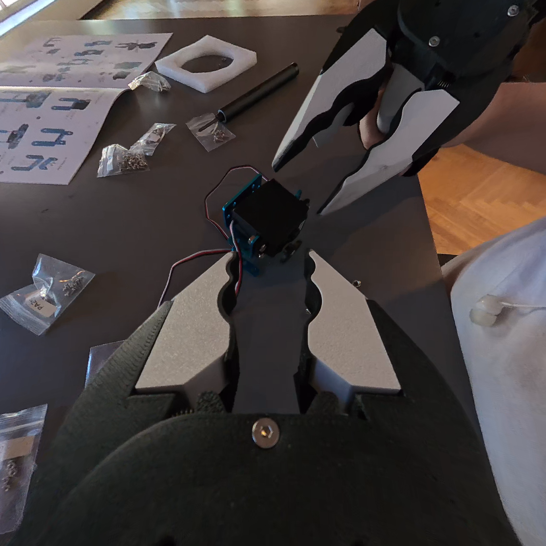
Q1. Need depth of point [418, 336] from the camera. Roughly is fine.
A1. 0.17 m

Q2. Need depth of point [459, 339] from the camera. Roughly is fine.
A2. 0.17 m

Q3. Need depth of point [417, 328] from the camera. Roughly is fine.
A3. 0.17 m

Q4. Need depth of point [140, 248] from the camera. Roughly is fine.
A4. 0.22 m

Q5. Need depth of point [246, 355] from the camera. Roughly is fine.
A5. 0.17 m

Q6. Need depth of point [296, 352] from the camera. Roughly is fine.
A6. 0.17 m

